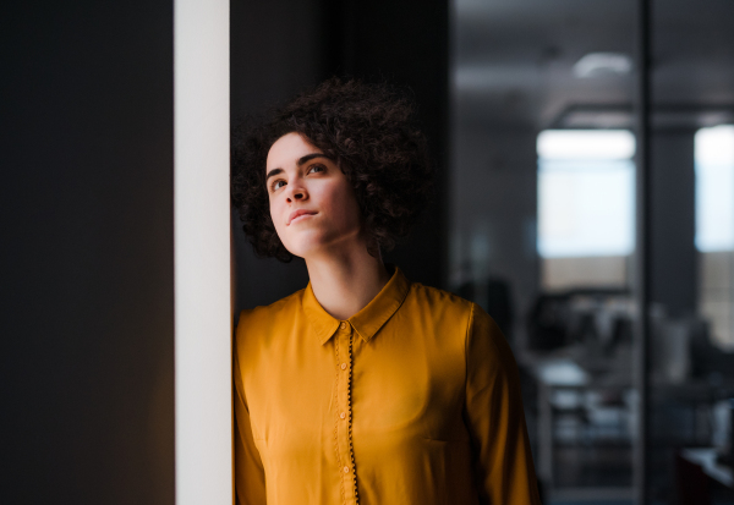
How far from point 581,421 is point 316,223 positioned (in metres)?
3.44

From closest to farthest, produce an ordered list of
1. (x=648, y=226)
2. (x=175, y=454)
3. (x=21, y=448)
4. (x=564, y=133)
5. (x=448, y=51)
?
(x=21, y=448) < (x=175, y=454) < (x=448, y=51) < (x=648, y=226) < (x=564, y=133)

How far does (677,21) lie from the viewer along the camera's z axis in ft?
8.87

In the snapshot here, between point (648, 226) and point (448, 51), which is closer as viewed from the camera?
point (448, 51)

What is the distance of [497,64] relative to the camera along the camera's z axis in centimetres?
332

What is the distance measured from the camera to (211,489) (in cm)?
70

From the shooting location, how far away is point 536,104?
3430mm

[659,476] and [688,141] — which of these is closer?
[688,141]

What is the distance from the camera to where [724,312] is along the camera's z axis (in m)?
2.83

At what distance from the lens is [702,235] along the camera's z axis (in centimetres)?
281

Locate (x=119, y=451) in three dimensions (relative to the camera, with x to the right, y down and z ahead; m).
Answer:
(-0.30, 0.24, 0.64)

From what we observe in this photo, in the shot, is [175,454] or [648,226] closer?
[175,454]

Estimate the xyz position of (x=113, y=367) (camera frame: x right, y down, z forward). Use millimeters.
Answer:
(-310, 140, 637)

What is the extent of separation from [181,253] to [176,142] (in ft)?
0.48

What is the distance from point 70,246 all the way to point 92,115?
0.16 m

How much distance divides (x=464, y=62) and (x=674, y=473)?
2.71 meters

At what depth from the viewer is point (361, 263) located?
0.79m

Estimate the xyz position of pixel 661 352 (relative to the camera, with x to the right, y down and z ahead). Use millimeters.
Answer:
(1689, 576, 2992)

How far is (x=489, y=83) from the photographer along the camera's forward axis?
138 inches

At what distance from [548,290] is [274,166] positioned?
2950mm

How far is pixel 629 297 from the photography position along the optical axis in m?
3.09

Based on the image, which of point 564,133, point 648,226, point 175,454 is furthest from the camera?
point 564,133

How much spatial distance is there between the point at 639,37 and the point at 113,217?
2859mm
